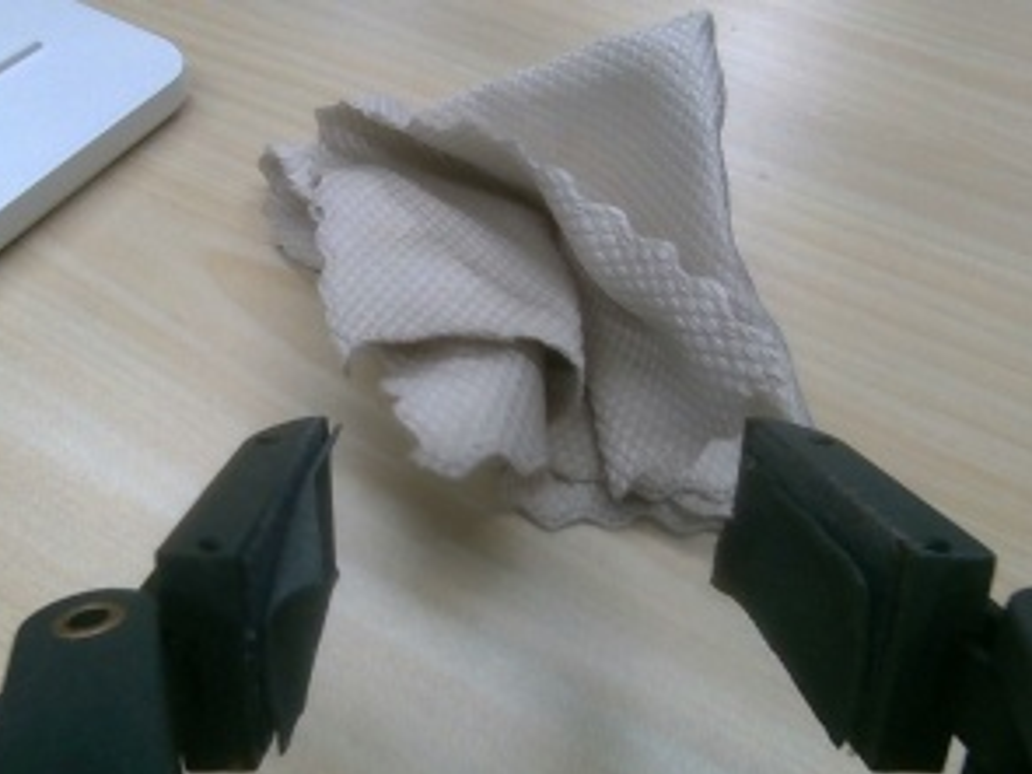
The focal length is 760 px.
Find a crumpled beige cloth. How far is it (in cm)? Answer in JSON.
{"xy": [547, 299], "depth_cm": 14.6}
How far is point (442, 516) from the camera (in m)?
0.159
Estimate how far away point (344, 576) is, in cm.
14.9
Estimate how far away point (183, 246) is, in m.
0.197
